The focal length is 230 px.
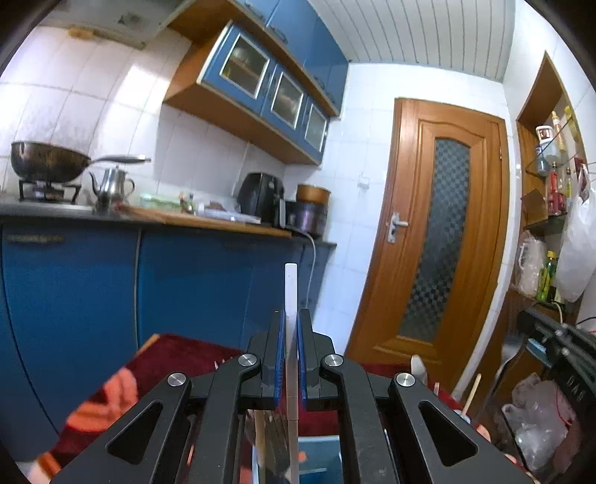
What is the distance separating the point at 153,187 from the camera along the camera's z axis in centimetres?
88.5

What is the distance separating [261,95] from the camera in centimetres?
89.8

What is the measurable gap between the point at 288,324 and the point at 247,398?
56mm

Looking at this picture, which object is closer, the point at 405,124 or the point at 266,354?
the point at 266,354

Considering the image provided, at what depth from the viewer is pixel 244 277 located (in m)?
0.845

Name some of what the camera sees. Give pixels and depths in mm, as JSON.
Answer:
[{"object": "white-handled utensil", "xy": [291, 298], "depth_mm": 130}]

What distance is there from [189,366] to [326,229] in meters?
1.362

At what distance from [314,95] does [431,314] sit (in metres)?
1.555

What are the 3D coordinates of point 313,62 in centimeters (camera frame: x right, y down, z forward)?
(12.6, -116.2, 102.5)

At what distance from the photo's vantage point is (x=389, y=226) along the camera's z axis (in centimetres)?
126.0

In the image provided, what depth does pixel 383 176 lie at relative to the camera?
1.354 meters

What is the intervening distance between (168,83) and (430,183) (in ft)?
4.967

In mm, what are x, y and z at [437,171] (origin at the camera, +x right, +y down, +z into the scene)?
(877, -503, 1129)

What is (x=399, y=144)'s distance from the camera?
3.972 ft

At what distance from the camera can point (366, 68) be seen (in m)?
1.344

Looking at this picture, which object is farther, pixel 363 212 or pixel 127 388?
pixel 363 212

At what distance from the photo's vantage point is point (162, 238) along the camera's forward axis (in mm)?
521

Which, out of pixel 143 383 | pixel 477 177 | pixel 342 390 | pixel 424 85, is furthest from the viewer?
pixel 424 85
